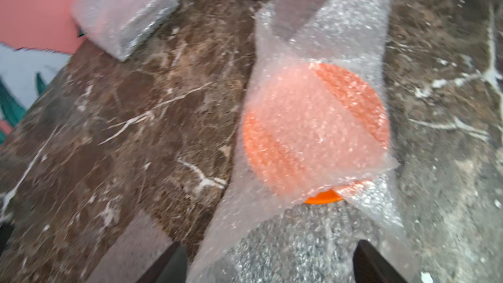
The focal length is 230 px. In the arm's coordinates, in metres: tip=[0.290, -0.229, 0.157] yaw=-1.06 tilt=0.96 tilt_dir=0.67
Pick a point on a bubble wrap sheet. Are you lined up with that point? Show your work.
Bubble wrap sheet: pixel (271, 279)
Going straight down, the gripper lands at: (302, 250)
Offset right in the picture ≈ -0.031 m
Offset up in the picture ≈ -0.023 m
Picture right, in the arm's axes = (cos(yaw), sin(yaw)) = (cos(-1.06), sin(-1.06)) = (0.489, -0.872)
Picture up, in the arm's axes = (-sin(yaw), cos(yaw)) = (0.872, 0.489)
Move = offset right × picture right + offset up × picture up = -0.031 × (0.489, -0.872) + (-0.023) × (0.872, 0.489) = (-0.035, 0.016) m
Target = tip + move = (0.290, -0.229) + (-0.035, 0.016) = (0.255, -0.213) m
Length of the move = √((-0.035)² + 0.016²) = 0.038 m
Lined up (within 0.02 m)? 0.038 ≥ 0.02, so no
